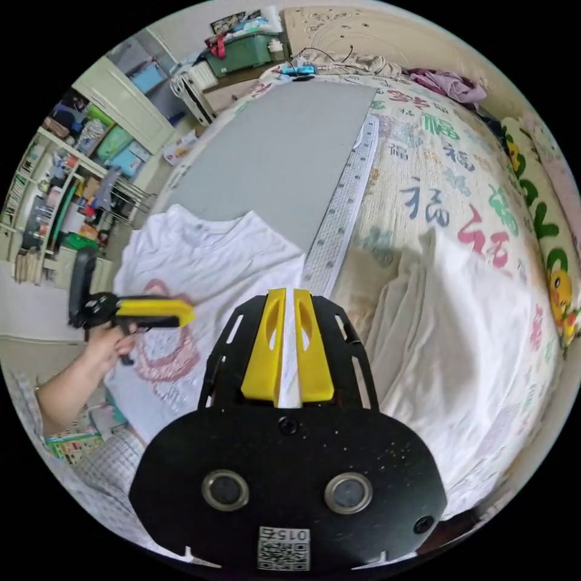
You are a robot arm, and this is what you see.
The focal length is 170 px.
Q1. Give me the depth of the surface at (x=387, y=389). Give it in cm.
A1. approx. 18.0 cm

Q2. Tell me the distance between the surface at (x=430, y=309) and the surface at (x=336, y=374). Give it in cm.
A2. approx. 16.2 cm

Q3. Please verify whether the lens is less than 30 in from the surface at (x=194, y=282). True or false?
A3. true

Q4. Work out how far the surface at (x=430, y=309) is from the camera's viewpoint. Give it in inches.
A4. approx. 6.0 in

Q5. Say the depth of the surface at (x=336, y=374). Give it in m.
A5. approx. 0.065 m

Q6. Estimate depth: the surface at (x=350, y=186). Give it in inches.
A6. approx. 10.6 in

